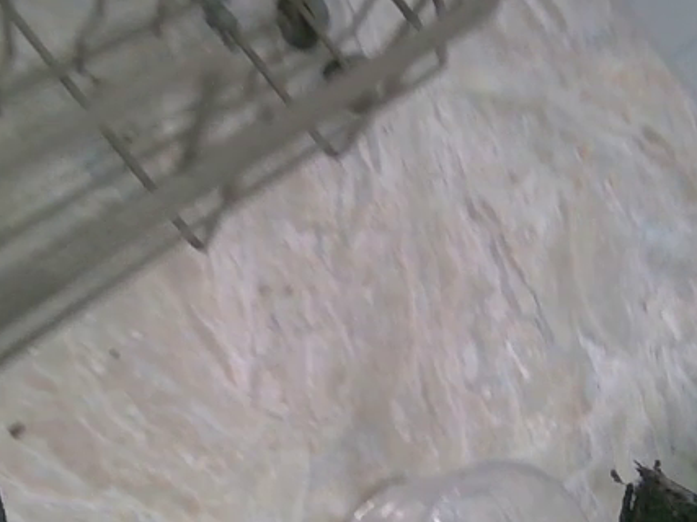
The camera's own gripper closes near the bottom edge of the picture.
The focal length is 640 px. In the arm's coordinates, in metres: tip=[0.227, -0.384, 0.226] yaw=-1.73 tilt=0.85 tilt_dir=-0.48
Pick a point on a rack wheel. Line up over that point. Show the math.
Rack wheel: at (296, 17)
Where the gripper would land: (154, 509)
Gap right in the picture: about 0.057 m
Gap up in the picture: about 0.261 m
Picture right, in the arm's axes = (cos(yaw), sin(yaw)) = (cos(-1.73), sin(-1.73)) = (-0.159, -0.987)
Picture up, in the arm's axes = (-sin(yaw), cos(yaw)) = (0.987, -0.159)
Move = gap right * picture right + gap up * picture up = 0.057 * (-0.159, -0.987) + 0.261 * (0.987, -0.159) = (0.249, -0.098) m
New position = tip + move = (0.227, -0.384) + (0.249, -0.098) = (0.476, -0.482) m
Distance to move = sqrt(0.249^2 + (-0.098)^2) = 0.268 m
Lined up before the move (within 0.02 m)? 0.268 >= 0.02, so no
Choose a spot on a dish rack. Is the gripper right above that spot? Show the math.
Dish rack: at (133, 64)
Where the gripper would land: (154, 509)
Gap right in the picture: about -0.027 m
Gap up in the picture: about 0.230 m
Picture right, in the arm's axes = (cos(yaw), sin(yaw)) = (cos(-1.73), sin(-1.73)) = (-0.159, -0.987)
Picture up, in the arm's axes = (-sin(yaw), cos(yaw)) = (0.987, -0.159)
Move = gap right * picture right + gap up * picture up = -0.027 * (-0.159, -0.987) + 0.230 * (0.987, -0.159) = (0.231, -0.010) m
New position = tip + move = (0.227, -0.384) + (0.231, -0.010) = (0.458, -0.394) m
Distance to move = sqrt(0.231^2 + (-0.010)^2) = 0.231 m
Lined up (within 0.02 m)? 0.231 >= 0.02, so no
